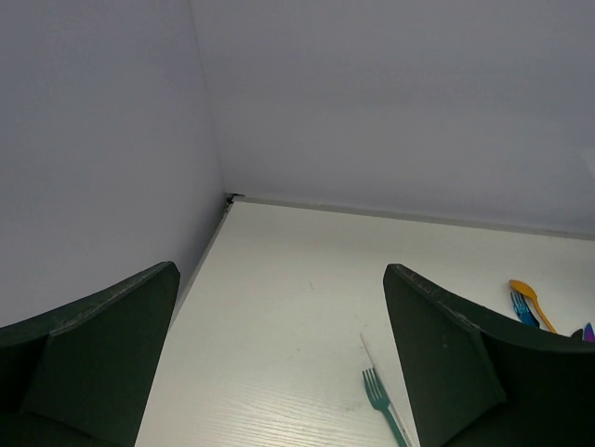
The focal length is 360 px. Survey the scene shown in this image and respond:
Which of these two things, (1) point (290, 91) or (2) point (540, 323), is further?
(1) point (290, 91)

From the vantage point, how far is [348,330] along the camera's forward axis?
52.5 cm

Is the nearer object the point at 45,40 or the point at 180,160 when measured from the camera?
the point at 45,40

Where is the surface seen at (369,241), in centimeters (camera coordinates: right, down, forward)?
(13.7, 2.2, 65.8)

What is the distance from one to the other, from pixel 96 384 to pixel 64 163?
0.353 m

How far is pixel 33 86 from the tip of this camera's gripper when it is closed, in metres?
0.325

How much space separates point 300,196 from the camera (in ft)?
2.533

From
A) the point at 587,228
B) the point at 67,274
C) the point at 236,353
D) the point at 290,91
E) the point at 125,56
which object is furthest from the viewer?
the point at 587,228

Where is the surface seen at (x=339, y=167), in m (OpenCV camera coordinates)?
(0.089, -0.120, 0.703)

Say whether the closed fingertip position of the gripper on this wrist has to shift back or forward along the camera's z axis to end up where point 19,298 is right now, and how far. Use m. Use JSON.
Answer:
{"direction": "forward", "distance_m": 0.189}

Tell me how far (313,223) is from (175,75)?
1.141 feet

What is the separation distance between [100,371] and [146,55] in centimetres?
49.0

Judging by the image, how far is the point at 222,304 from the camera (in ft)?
1.858

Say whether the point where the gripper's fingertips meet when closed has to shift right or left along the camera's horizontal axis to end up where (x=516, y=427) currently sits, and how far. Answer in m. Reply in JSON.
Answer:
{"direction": "right", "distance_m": 0.046}

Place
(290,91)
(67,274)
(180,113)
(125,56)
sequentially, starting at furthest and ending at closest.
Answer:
1. (290,91)
2. (180,113)
3. (125,56)
4. (67,274)

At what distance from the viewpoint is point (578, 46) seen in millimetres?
497

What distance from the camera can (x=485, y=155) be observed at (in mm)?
630

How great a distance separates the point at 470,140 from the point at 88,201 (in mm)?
587

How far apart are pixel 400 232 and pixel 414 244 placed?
1.47 inches

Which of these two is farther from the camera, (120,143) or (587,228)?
(587,228)

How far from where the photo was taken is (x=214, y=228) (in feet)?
2.506

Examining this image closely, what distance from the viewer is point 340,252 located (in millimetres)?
641

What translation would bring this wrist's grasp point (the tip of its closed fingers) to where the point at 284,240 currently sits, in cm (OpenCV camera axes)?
(-1.2, 0.4, 52.0)

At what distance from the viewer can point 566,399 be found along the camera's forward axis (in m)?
0.053

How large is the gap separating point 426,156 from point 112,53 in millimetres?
514

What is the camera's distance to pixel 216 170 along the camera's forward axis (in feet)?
2.424

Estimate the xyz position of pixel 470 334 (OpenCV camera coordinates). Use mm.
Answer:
(38, 23, 78)
